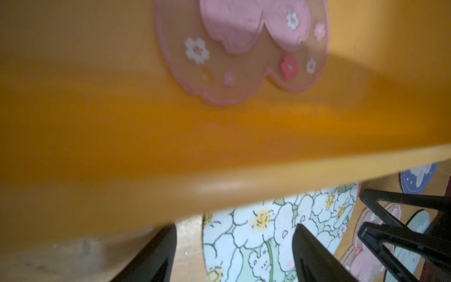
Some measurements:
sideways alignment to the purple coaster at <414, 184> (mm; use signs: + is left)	-289
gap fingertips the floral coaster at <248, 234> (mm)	32
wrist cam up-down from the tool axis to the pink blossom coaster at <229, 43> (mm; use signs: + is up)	+93
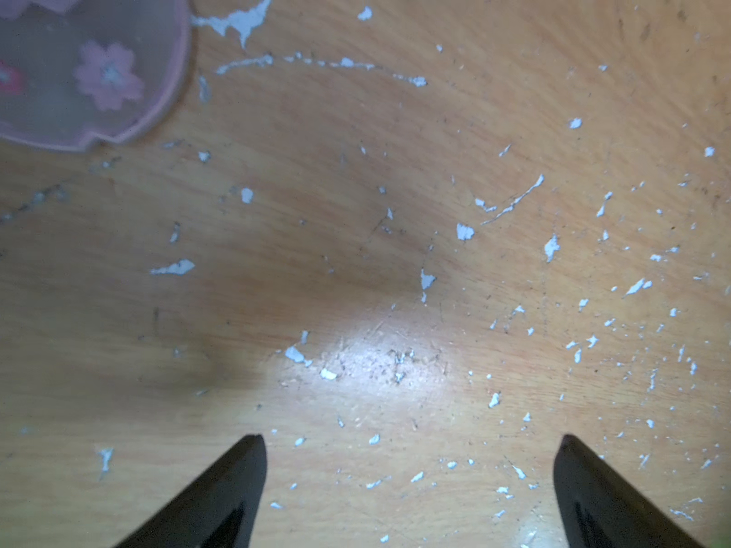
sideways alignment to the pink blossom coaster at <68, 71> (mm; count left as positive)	+86
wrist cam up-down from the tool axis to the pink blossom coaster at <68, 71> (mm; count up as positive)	+96
